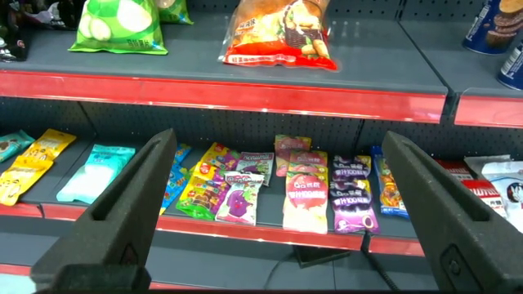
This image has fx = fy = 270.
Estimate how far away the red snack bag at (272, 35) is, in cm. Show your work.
Actual size: about 15.7 cm
Opposite edges: (227, 35), (326, 35)
Size in pixels = 326 - 227 = 99 px
Depth = focal length * actual size / size in pixels = 270 * 15.7 / 99 = 42.8 cm
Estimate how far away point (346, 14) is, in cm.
58.6
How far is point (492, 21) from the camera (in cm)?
44.4
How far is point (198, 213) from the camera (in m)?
0.679
